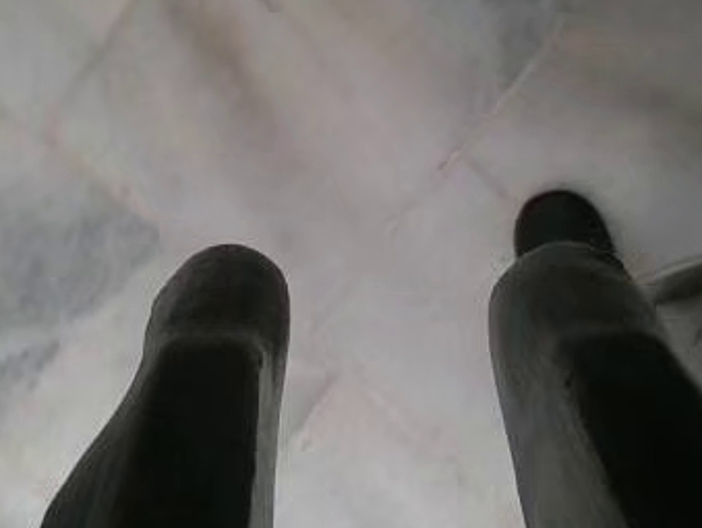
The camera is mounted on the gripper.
The tiled floor at pixel 286,27 is it farther from camera than the surface at 547,326? (Y/N) Y
Which object lies further away from the lens, the surface at 454,508 or the surface at 601,259? the surface at 454,508
What's the z-distance of the surface at 473,145 from the camera? ~23.3 inches
What is the Euclidean distance between the surface at 601,259 and the surface at 473,145? ~19.9 inches
